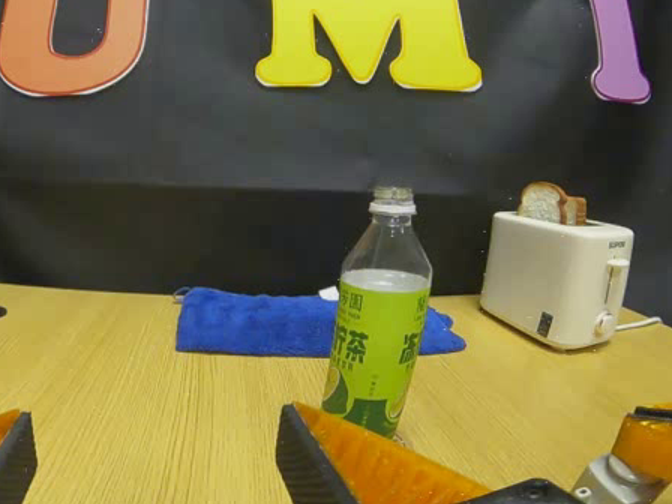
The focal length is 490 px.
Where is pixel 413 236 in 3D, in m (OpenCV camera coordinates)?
(0.048, -0.010, 0.290)

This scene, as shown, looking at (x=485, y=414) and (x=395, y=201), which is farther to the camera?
(x=485, y=414)

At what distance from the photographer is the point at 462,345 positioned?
1.788ft

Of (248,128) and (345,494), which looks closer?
(345,494)

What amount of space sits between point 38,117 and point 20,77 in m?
0.09

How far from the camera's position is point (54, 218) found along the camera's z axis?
1.954 ft

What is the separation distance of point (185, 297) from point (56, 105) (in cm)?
36.9

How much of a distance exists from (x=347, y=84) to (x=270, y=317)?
0.37m

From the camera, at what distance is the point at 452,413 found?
0.39m

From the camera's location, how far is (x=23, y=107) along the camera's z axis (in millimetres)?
556

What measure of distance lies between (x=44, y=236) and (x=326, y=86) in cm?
47.9

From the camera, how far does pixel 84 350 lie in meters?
0.42

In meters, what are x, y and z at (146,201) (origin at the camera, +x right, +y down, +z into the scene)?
(-0.256, -0.078, 0.610)

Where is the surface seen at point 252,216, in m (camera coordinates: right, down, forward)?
(-0.112, -0.054, 0.642)

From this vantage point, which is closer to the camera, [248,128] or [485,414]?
[485,414]

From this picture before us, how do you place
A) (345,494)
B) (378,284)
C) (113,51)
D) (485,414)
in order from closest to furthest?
(345,494), (378,284), (485,414), (113,51)

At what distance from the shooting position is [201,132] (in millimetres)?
609

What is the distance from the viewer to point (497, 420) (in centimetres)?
37.5

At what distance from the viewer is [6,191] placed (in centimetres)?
56.8

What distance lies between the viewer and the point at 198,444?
0.30 metres

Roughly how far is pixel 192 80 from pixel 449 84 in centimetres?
37.3

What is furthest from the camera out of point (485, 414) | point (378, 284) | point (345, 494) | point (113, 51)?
point (113, 51)

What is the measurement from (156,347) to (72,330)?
104 millimetres
